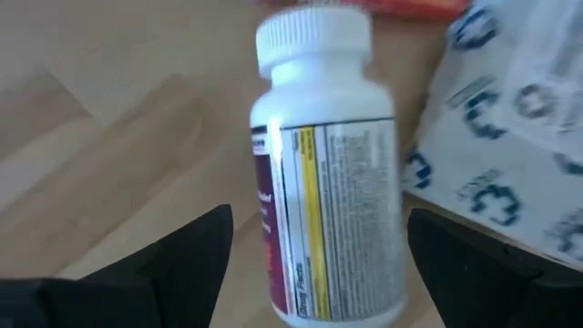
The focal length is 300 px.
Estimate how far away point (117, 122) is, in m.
0.157
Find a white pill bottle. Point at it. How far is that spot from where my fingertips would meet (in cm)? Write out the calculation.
Where the fingertips would meet: pixel (321, 218), depth ~ 11.0 cm
White pill bottle: pixel (323, 164), depth ~ 11.1 cm
Forward = object depth - fingertip depth = 11.1 - 11.0 = 0.1 cm
Right of the fingertips ~ 0.1 cm
Down from the fingertips ~ -2.0 cm
Distance = sqrt(forward**2 + right**2 + down**2) = sqrt(0.1**2 + 0.1**2 + (-2.0)**2) = 2.0 cm
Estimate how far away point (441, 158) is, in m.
0.151
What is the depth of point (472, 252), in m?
0.072
